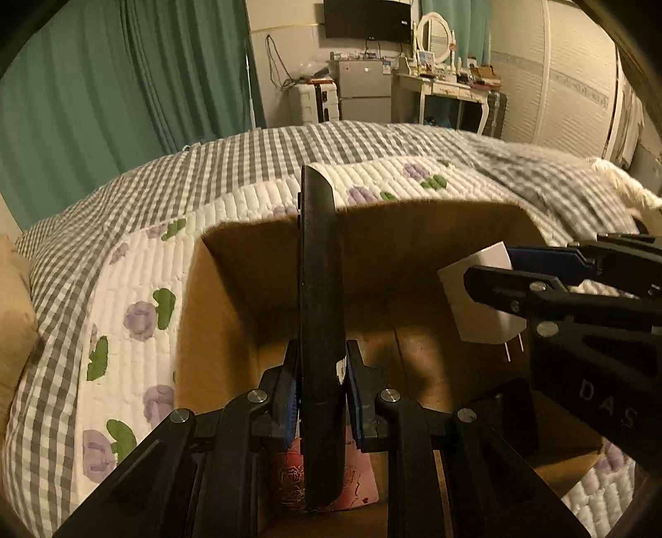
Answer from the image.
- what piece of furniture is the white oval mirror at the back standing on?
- table
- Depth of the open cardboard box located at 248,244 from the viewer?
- 13.9cm.
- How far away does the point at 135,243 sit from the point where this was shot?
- 27.3cm.
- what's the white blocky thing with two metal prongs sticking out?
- a plug-in charger
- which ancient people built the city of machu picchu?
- the incas
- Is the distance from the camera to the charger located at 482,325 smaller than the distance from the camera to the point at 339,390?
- No.
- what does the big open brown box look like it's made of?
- cardboard
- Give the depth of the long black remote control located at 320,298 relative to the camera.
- 10.1cm.
